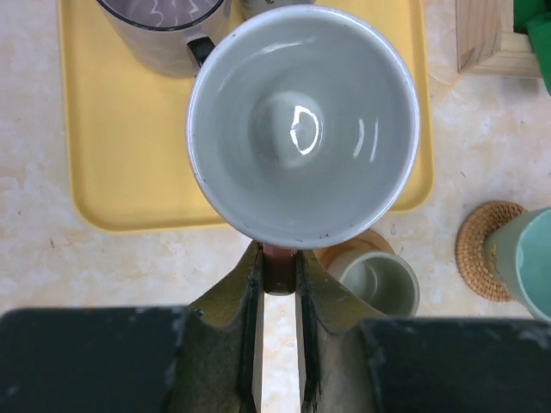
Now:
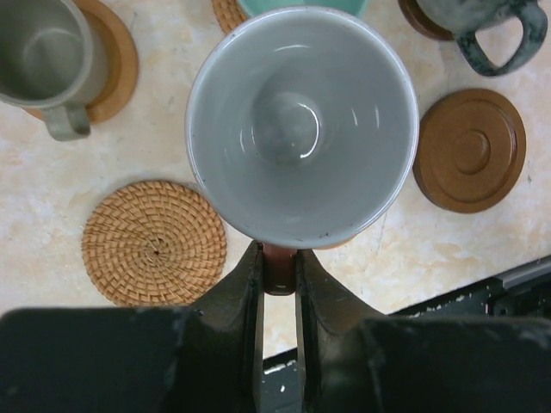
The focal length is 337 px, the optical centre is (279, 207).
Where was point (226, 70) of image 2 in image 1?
moved
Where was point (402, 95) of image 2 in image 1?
moved
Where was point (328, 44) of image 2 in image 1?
moved
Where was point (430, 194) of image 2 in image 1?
out of view
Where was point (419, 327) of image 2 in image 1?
on the gripper
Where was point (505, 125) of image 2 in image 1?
out of view
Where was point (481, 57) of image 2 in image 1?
out of view
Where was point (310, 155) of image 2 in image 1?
moved
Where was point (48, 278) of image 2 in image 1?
out of view
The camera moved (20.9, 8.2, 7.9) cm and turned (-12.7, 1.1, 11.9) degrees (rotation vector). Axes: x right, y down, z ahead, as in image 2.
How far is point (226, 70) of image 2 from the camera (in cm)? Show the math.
In image 1: it moved, so can't triangulate
Estimated depth ≈ 9.6 cm
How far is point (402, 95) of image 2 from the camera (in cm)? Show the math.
In image 1: it moved, so can't triangulate
Estimated depth ≈ 9.6 cm
